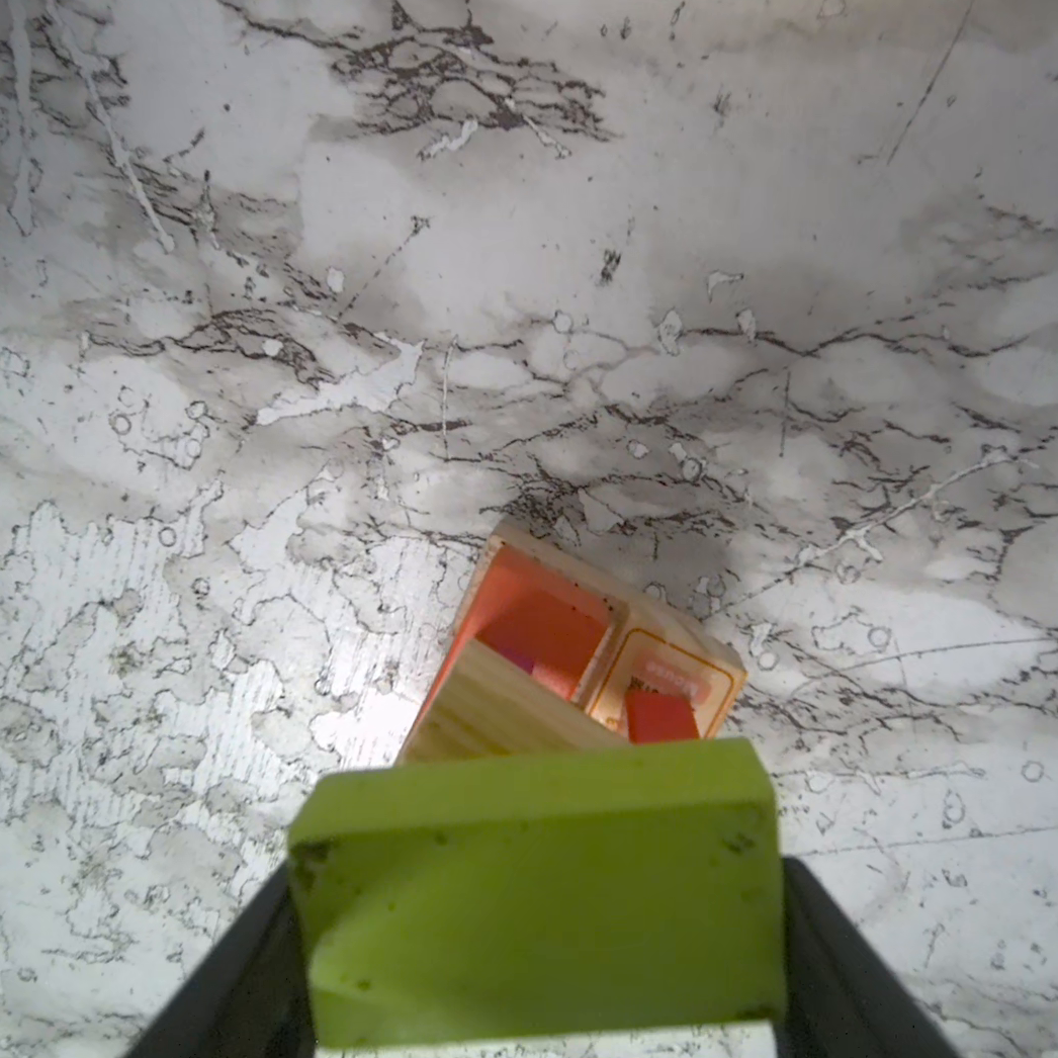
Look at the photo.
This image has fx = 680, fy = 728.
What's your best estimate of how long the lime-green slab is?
roughly 59 mm
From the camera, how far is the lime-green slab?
roughly 83 mm
